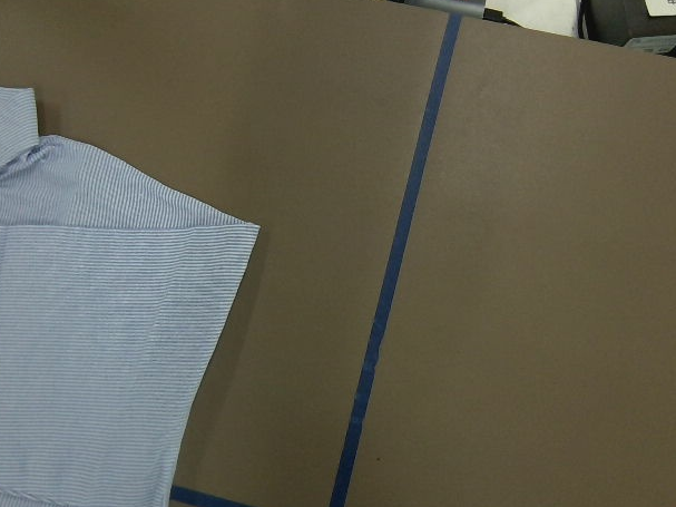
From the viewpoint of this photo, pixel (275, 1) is 42 cm away.
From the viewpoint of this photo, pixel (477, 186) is 39 cm away.
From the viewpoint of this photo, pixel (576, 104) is 40 cm away.
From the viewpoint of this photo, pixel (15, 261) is 39 cm away.
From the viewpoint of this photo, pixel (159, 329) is 38 cm away.
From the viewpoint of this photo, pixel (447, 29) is 41 cm away.
